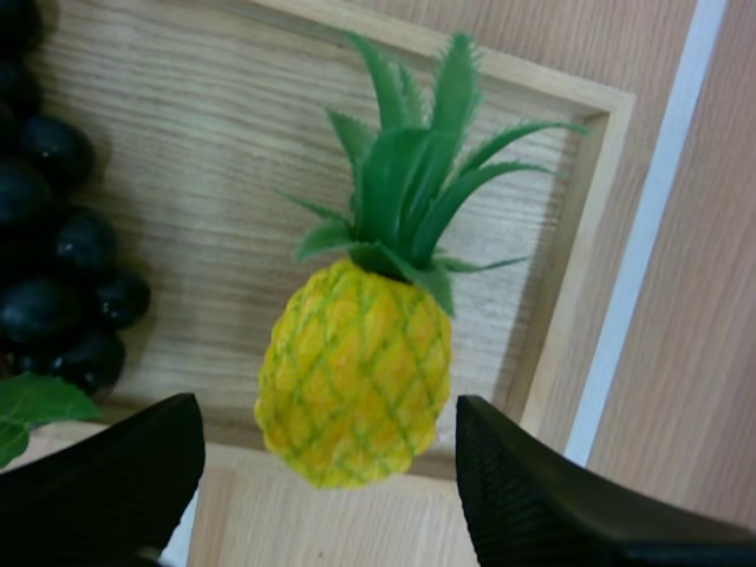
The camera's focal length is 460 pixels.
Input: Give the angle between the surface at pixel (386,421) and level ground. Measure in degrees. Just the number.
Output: 18
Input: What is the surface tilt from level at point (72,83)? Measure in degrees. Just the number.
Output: 0
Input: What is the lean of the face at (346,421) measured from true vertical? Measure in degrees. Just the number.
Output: 81
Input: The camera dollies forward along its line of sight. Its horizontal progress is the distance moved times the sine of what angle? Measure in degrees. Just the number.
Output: 11
